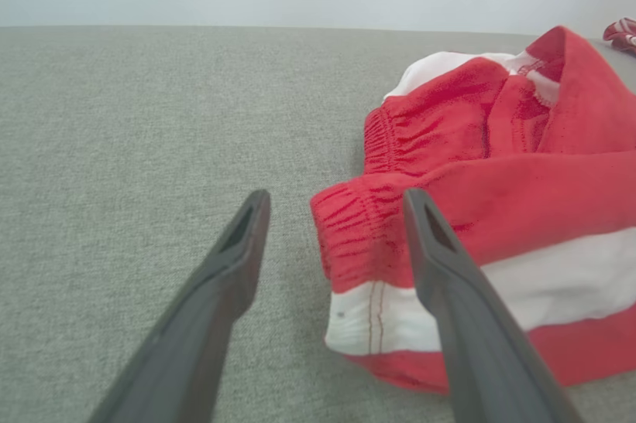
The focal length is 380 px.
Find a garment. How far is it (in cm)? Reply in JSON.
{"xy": [548, 220], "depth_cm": 13.3}
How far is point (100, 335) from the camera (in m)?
0.140
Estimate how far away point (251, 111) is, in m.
0.241
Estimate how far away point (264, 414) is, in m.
0.131
